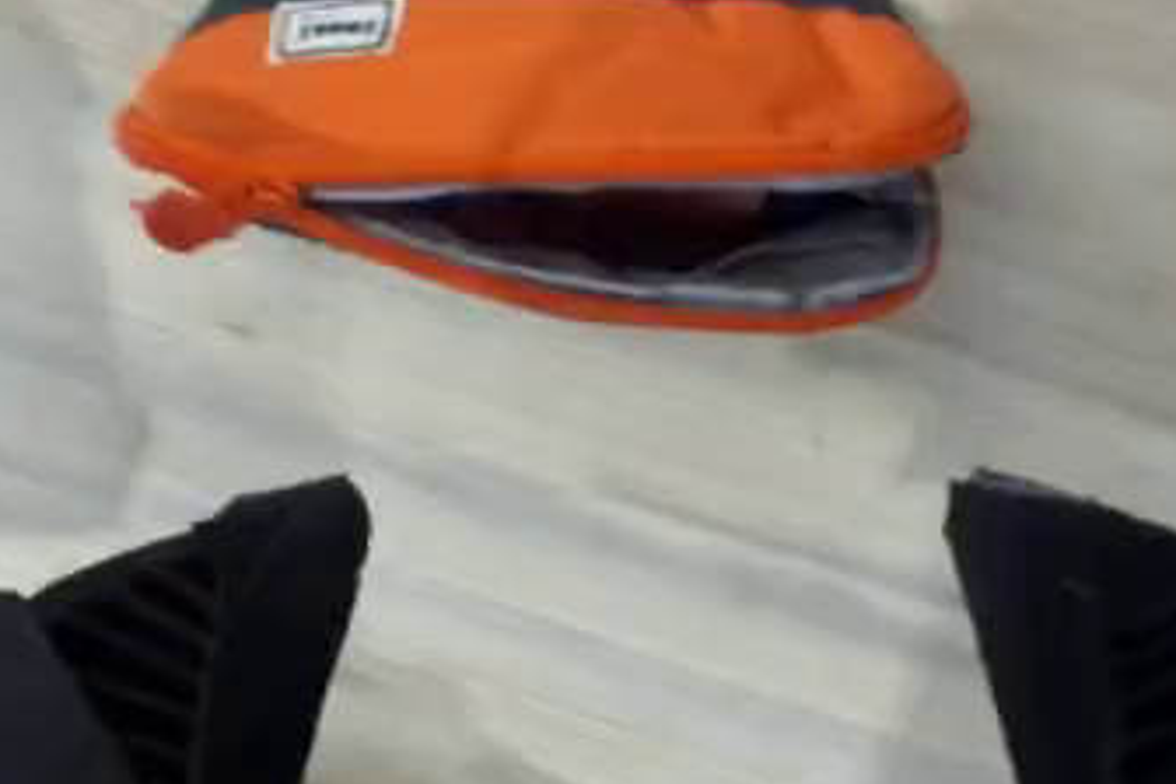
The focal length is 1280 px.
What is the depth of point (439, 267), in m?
0.326
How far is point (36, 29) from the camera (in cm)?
40.8
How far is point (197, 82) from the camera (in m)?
0.349
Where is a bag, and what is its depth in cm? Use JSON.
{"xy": [561, 117], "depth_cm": 30.9}
